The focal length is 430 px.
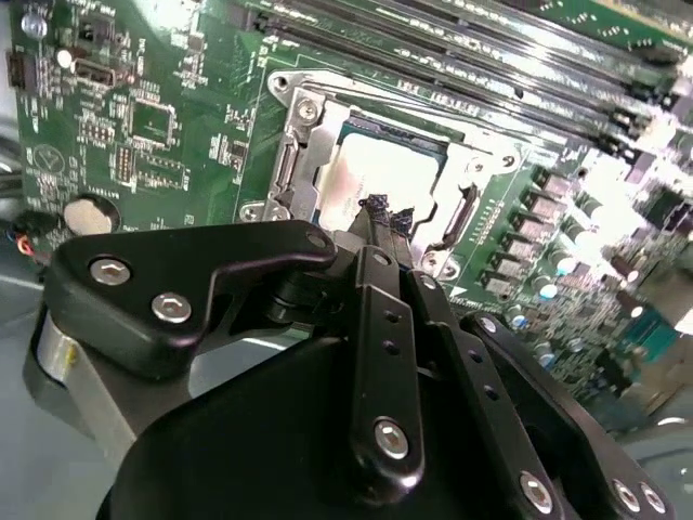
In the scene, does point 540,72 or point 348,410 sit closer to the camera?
point 348,410

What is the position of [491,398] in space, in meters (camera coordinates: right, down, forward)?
(0.029, 0.028, 0.085)

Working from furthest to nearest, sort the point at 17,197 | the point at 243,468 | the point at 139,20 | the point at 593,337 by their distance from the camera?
the point at 593,337, the point at 17,197, the point at 139,20, the point at 243,468

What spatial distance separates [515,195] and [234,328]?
5.25 inches

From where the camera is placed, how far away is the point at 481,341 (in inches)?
4.01

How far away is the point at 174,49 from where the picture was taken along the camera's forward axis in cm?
15.4

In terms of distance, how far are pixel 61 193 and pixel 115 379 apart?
0.499 ft

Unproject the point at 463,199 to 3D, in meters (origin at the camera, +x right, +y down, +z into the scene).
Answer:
(0.049, -0.024, 0.176)

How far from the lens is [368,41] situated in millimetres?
149

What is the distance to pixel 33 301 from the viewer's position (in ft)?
0.632

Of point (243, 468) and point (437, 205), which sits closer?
point (243, 468)

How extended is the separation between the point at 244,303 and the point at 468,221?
0.107m

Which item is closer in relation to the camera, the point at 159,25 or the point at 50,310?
the point at 50,310

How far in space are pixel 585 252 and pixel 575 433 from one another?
0.127 metres

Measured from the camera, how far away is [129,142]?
0.563ft

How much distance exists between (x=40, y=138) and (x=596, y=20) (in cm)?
21.2

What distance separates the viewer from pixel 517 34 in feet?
0.482

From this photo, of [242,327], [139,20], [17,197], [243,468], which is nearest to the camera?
[243,468]

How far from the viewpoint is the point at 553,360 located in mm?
228

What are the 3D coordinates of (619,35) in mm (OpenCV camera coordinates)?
(94, -76, 145)

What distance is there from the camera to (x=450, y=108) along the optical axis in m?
0.161

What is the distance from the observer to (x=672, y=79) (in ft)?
0.489
